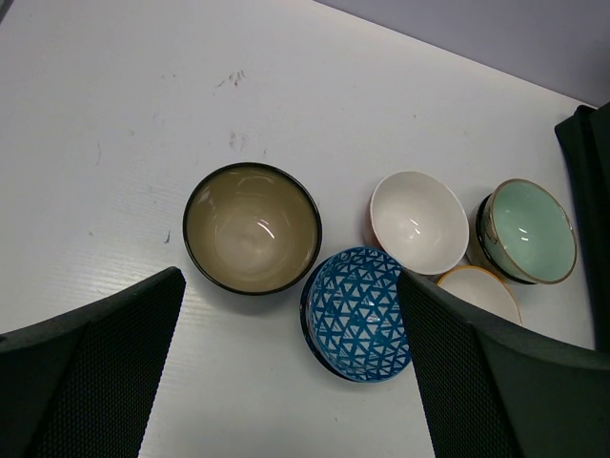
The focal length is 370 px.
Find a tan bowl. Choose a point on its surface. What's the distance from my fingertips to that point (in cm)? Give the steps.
Where the fingertips would meet: at (288, 275), depth ≈ 14.9 cm
Tan bowl: at (252, 227), depth ≈ 37.8 cm
Ahead = object depth − fingertip depth = 37.8 − 14.9 = 22.9 cm
Right of the fingertips ≈ -4.6 cm
Down from the fingertips ≈ -2.2 cm
Straight-line distance = √(ahead² + right² + down²) = √(22.9² + (-4.6)² + (-2.2)²) = 23.5 cm
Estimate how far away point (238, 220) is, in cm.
37.4
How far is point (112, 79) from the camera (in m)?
0.404
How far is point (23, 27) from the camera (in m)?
0.395
